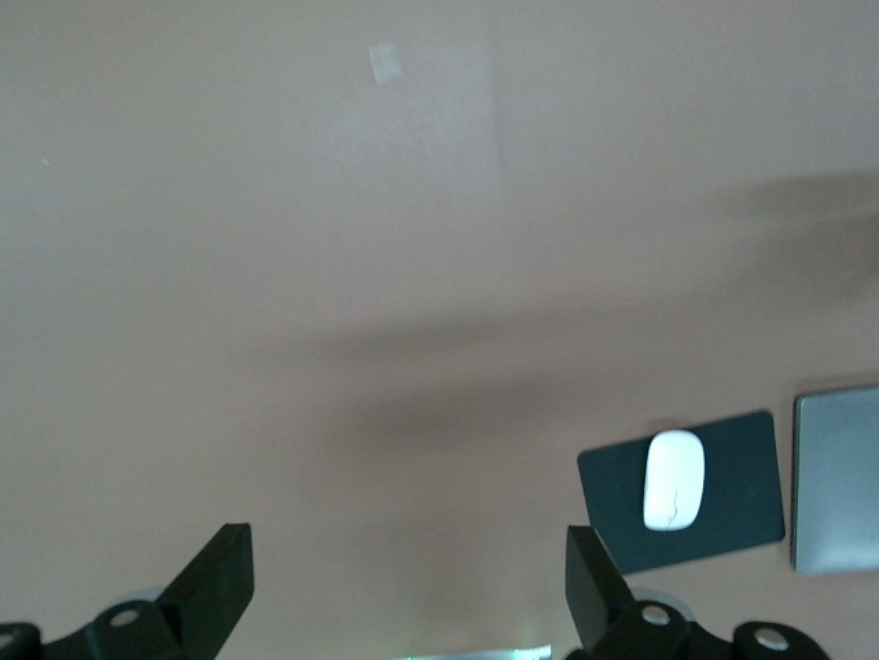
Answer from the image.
How wide is the white mouse at pixel 676,480, so I know how far to open the claw?
(A) 0.021m
(B) 0.035m
(C) 0.061m
(C)
Please tell me the depth of the silver laptop at pixel 838,480 as seen from the camera.
(A) 1.441m
(B) 0.896m
(C) 0.557m
(D) 2.318m
(C)
From where this photo was taken, how far away is the white mouse at pixel 676,480?
(A) 0.547m
(B) 1.603m
(C) 0.936m
(D) 0.319m
(A)
